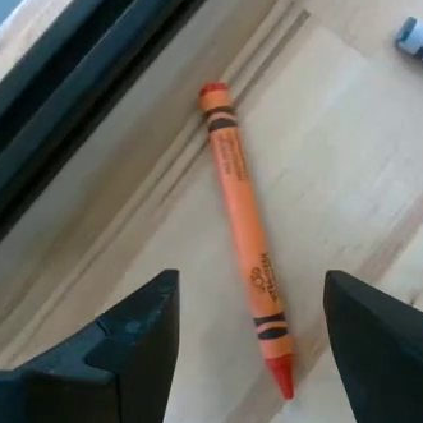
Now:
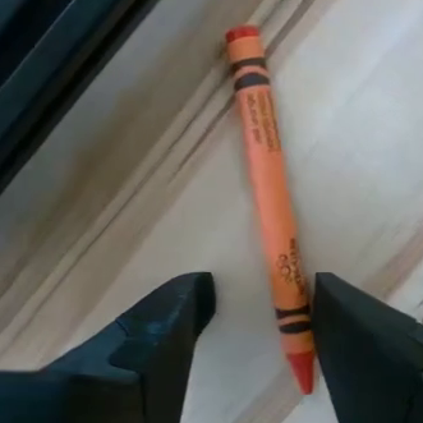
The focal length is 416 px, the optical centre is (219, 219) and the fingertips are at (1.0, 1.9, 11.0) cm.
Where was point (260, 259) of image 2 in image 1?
[236, 273]
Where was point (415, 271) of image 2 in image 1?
[378, 284]
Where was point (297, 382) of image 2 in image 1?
[277, 387]
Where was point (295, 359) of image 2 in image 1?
[274, 364]
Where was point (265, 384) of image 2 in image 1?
[246, 388]
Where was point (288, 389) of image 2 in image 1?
[269, 393]
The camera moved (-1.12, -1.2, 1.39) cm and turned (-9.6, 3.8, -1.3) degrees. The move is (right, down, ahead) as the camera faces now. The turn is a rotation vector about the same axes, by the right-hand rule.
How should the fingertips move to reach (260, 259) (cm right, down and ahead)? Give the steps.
Match in image 1: (236, 273)
Lens distortion: small
Corrected for the turn = (236, 273) rotated by (9.6, -3.8, 1.3) degrees = (208, 203)
Shift in y = 203 - 259 = -56 px
Pixels from centre = 203 - 219 = -16 px
Depth = (focal length * move down - pixels from centre * move ahead) / shift = (416 * (-1.2) - (-16) * 1.39) / (-56) = (-499.2 - (-22.24)) / (-56) = -476.96 / (-56) = 8.5 cm
Right of the camera = (x - centre x) * depth / focal length = (260 - 219) * 8.5 / 416 = 0.8 cm
Down from the camera = (y - centre y) * depth / focal length = (259 - 219) * 8.5 / 416 = 0.8 cm
From the fingertips = (right, down, depth) - fingertips = (0.8, 0.8, 8.5) - (1.0, 1.9, 11.0) = (-0.2, -1.1, -2.5) cm
Between the fingers? no
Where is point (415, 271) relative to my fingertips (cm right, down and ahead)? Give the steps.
Match in image 1: (378, 284)
Lens distortion: small
Corrected for the turn = (378, 284) rotated by (9.6, -3.8, 1.3) degrees = (345, 216)
Shift in x = 345 - 415 = -70 px
Pixels from centre = 345 - 219 = 126 px
Depth = (focal length * move right - pixels from centre * move ahead) / shift = (416 * (-1.12) - 126 * 1.39) / (-70) = (-465.92 - 175.14) / (-70) = -641.06 / (-70) = 9.2 cm
Right of the camera = (x - centre x) * depth / focal length = (415 - 219) * 9.2 / 416 = 4.3 cm
Down from the camera = (y - centre y) * depth / focal length = (271 - 219) * 9.2 / 416 = 1.1 cm
From the fingertips = (right, down, depth) - fingertips = (4.3, 1.1, 9.2) - (1.0, 1.9, 11.0) = (3.3, -0.8, -1.8) cm
Between the fingers? maybe
